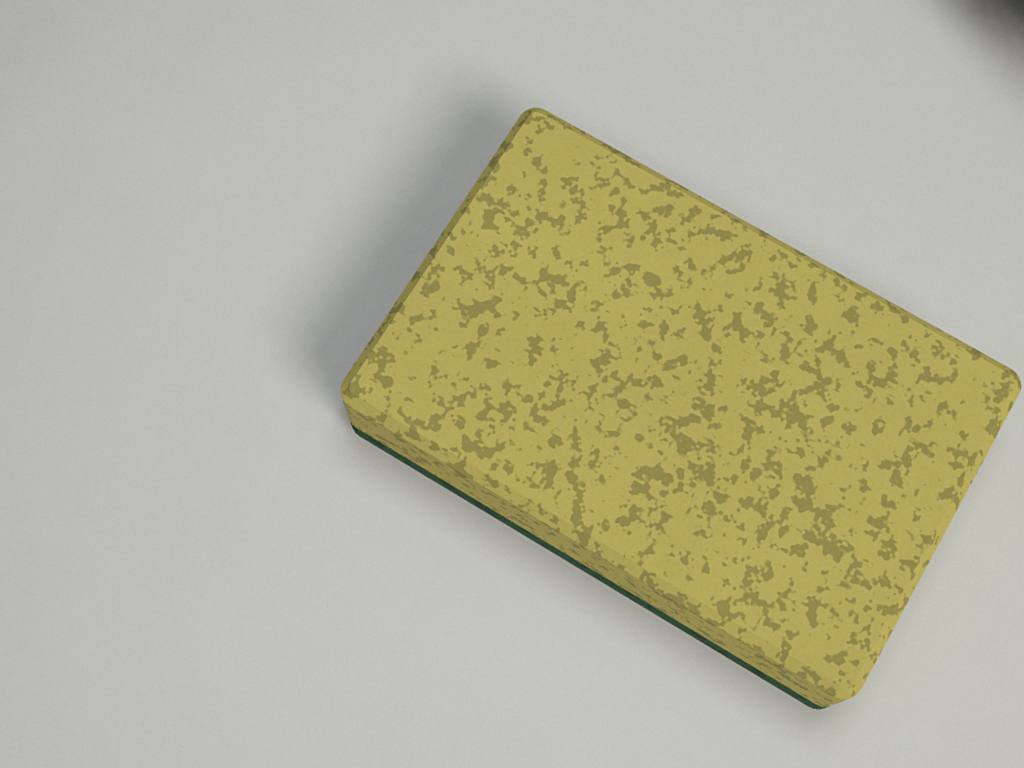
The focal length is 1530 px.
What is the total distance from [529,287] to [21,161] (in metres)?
0.12

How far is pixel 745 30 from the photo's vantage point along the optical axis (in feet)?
1.15

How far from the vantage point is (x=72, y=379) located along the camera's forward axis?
1.068 ft

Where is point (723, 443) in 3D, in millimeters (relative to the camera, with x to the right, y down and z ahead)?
(41, 11, 295)

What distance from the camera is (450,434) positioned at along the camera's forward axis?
295mm

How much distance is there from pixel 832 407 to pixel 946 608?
0.05 metres

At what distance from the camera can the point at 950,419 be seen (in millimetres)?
297

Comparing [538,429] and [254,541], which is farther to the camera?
[254,541]

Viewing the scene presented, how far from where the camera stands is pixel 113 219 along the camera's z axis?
0.34 metres

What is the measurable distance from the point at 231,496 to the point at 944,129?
17.7cm

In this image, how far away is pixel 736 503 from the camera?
292mm

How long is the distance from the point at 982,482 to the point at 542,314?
3.96 inches

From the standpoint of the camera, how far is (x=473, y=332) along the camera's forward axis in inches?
11.84

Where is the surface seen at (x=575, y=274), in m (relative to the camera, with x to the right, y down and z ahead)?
(0.013, -0.022, 0.304)

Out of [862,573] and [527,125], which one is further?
[527,125]

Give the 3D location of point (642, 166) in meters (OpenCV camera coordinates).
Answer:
(0.027, -0.044, 0.312)

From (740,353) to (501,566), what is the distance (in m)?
0.07

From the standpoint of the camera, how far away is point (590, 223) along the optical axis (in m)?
0.31

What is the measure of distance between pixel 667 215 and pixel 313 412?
0.278ft

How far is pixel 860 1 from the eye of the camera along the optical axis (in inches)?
13.89
